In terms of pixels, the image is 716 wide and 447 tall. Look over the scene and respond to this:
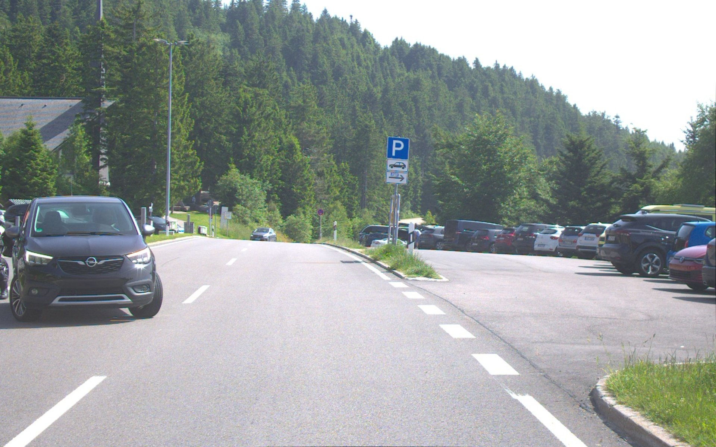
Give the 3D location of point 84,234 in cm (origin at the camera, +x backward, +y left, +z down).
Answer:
(-1642, 349, 20)

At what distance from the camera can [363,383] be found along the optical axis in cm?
1068

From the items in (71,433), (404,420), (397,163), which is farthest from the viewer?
(397,163)

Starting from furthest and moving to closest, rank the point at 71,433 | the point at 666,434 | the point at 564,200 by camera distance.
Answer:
the point at 564,200, the point at 71,433, the point at 666,434

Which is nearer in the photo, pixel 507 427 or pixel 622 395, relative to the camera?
pixel 507 427

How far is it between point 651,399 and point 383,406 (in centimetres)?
199

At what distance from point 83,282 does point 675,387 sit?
29.3 ft

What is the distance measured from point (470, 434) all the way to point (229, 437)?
1575 millimetres

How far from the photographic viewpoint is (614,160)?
256 ft

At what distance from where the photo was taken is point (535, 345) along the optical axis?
13.6m

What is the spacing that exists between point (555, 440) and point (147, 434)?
8.72 ft

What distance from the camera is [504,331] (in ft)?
49.1

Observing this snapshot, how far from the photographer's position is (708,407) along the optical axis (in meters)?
7.95

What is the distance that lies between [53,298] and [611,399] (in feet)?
27.5

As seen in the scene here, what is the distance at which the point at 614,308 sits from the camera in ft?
63.9

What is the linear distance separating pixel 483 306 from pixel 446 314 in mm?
1731

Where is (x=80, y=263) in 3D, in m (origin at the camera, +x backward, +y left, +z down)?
(-15.61, 3.36, 0.54)

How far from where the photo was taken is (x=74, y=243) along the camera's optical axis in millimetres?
15904

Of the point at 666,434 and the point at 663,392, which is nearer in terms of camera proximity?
the point at 666,434

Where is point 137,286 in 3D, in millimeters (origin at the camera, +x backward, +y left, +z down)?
(-15821, 2698, 826)

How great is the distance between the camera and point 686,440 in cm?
752

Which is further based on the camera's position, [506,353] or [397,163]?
[397,163]

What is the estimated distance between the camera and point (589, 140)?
78169 millimetres
